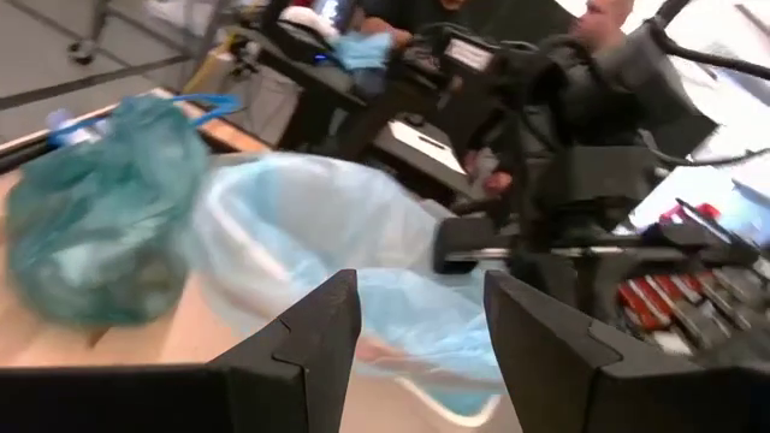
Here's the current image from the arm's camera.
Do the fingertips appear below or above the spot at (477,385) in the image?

above

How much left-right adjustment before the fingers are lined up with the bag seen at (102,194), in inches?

11.4 inches to the left

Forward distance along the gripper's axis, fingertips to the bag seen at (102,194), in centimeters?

roughly 26.5 centimeters

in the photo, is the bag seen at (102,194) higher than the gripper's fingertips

yes

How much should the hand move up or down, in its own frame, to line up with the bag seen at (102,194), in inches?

1.9 inches down

